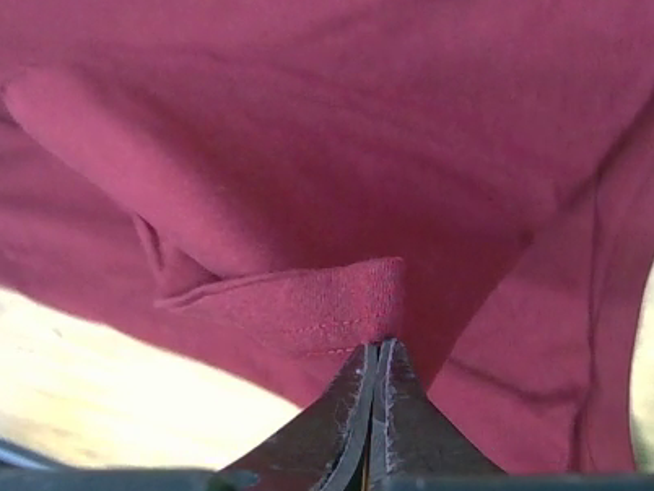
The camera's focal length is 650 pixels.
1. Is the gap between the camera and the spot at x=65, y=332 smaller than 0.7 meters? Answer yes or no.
Yes.
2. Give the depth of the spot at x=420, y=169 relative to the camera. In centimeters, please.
Approx. 28.5 centimeters.
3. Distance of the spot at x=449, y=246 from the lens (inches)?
Approx. 11.1 inches.
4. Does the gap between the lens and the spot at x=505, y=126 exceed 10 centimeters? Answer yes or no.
Yes.
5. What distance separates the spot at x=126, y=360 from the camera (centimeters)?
Approx. 42.1 centimeters.
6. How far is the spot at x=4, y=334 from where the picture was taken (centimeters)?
Approx. 47.4 centimeters.
